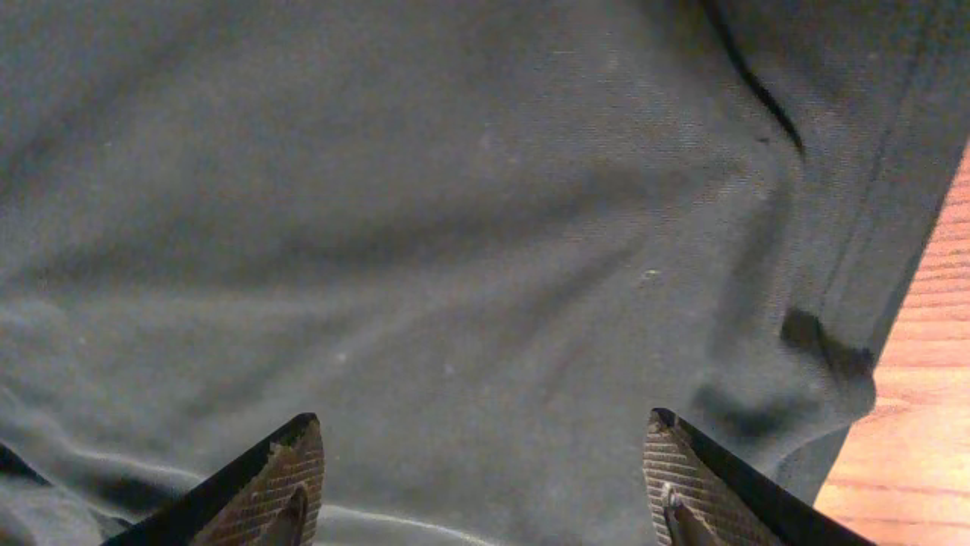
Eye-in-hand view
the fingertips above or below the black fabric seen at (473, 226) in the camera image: Below
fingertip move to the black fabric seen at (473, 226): Left: 0.3 cm, up: 1.3 cm, forward: 9.3 cm
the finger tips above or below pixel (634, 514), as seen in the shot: Above
